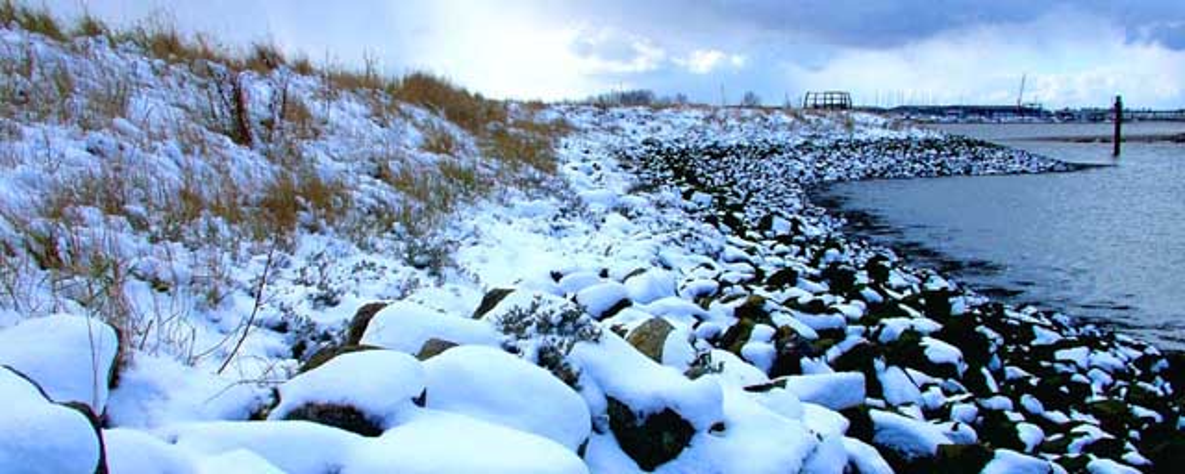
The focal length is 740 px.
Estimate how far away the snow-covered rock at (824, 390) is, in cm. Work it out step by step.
Endpoints: (785, 389), (866, 387)
Physical span ≈ 38.0 cm
Span in pixels = √((866 - 785)² + (389 - 387)²) = 81 px
Depth = focal length · physical span / span in pixels = 740 · 38.0 / 81 = 347.2 cm
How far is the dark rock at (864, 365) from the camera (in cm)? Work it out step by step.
Endpoints: (868, 343), (868, 396)
Physical span ≈ 30.8 cm
Span in pixels = 396 - 343 = 53 px
Depth = focal length · physical span / span in pixels = 740 · 30.8 / 53 = 430.0 cm
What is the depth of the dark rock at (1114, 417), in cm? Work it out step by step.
Endpoints: (1089, 411), (1132, 413)
Physical span ≈ 24.5 cm
Span in pixels = √((1132 - 1089)² + (413 - 411)²) = 43 px
Depth = focal length · physical span / span in pixels = 740 · 24.5 / 43 = 421.6 cm
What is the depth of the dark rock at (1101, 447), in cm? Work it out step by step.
Endpoints: (1085, 445), (1127, 450)
Physical span ≈ 20.7 cm
Span in pixels = √((1127 - 1085)² + (450 - 445)²) = 42 px
Depth = focal length · physical span / span in pixels = 740 · 20.7 / 42 = 364.7 cm
